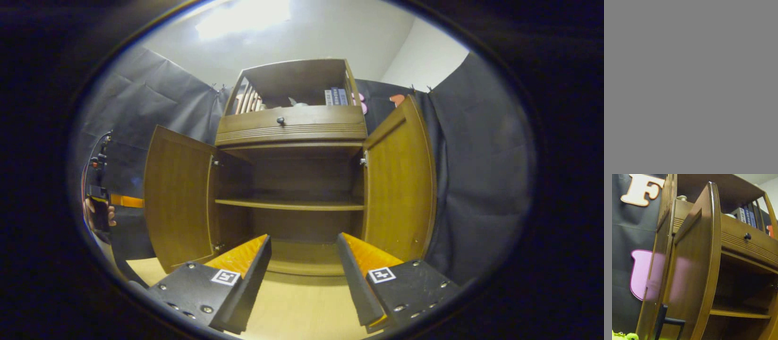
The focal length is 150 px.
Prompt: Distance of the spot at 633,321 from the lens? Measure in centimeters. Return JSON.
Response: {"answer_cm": 65.8}

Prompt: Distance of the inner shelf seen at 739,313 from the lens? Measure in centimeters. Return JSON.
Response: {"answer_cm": 52.5}

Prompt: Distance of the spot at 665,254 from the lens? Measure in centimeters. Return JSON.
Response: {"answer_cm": 41.9}

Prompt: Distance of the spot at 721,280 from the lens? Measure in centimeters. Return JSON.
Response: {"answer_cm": 90.4}

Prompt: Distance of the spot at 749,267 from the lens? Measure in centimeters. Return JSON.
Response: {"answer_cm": 68.5}

